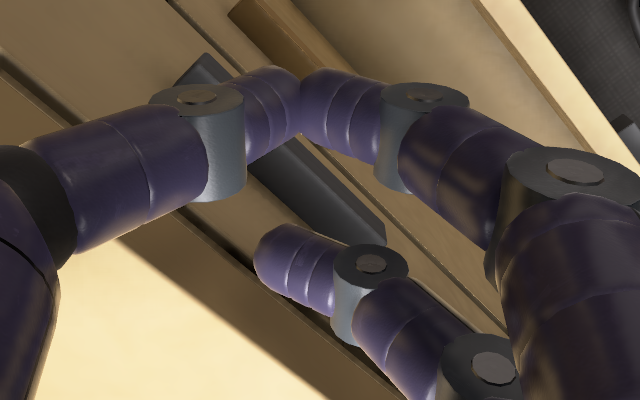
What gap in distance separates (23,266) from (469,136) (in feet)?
0.249

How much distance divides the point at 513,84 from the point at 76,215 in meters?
0.711

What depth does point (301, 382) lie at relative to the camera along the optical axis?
0.200 metres

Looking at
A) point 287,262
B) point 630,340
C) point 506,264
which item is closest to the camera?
point 630,340

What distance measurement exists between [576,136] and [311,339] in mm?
595

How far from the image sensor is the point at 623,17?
3.119 ft

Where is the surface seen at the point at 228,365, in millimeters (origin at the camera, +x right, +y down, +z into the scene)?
(-32, 58, 196)

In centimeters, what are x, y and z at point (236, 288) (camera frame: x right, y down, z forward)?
(-3.0, 3.2, 20.3)

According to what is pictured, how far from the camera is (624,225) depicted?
74 millimetres

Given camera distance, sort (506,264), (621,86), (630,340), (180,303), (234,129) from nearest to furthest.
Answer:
1. (630,340)
2. (506,264)
3. (234,129)
4. (180,303)
5. (621,86)

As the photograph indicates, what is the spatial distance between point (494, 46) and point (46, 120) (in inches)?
24.60

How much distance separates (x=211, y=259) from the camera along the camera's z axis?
202 millimetres

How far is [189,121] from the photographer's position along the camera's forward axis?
107mm

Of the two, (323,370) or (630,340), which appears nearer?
(630,340)

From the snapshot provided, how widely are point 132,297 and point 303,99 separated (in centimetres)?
9.3

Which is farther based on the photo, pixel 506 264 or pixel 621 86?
pixel 621 86

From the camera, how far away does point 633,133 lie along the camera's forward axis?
656 mm

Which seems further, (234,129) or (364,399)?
(364,399)

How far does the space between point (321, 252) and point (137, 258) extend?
0.209 feet

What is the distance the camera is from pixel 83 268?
0.176 meters

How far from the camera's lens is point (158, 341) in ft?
0.627

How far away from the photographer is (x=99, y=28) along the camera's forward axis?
26.1 cm

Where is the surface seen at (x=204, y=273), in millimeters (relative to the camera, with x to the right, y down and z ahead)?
(-40, 25, 194)
